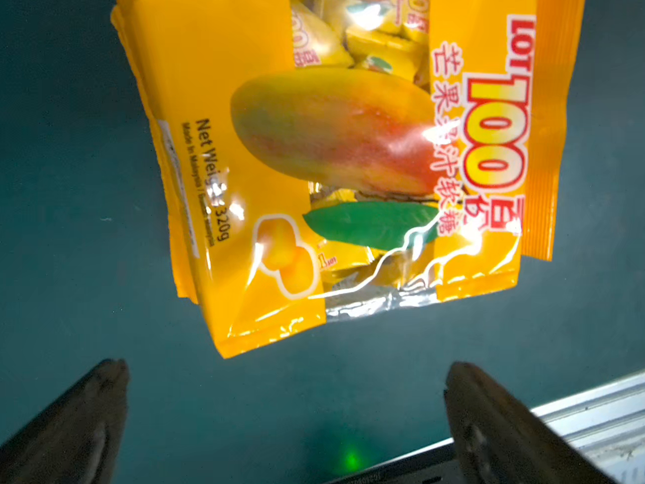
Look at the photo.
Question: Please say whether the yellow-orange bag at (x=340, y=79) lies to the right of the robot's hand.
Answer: Yes.

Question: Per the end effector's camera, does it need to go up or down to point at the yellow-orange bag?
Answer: up

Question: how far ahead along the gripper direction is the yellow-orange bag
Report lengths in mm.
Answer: 59

